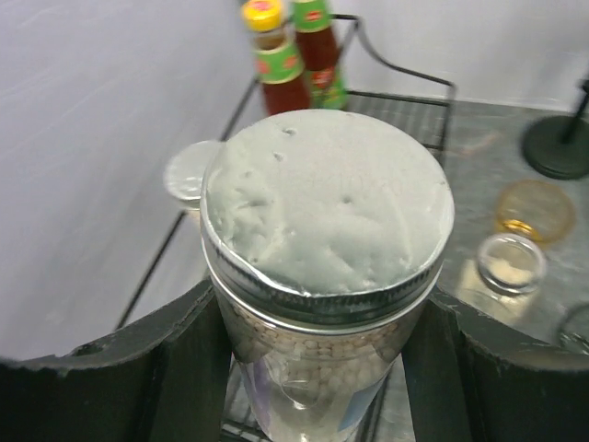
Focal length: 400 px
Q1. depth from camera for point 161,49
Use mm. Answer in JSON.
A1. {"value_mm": 489}

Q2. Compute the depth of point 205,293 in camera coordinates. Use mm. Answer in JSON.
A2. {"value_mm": 112}

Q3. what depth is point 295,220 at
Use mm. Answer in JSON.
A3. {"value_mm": 84}

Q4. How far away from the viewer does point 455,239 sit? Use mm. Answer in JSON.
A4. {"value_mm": 539}

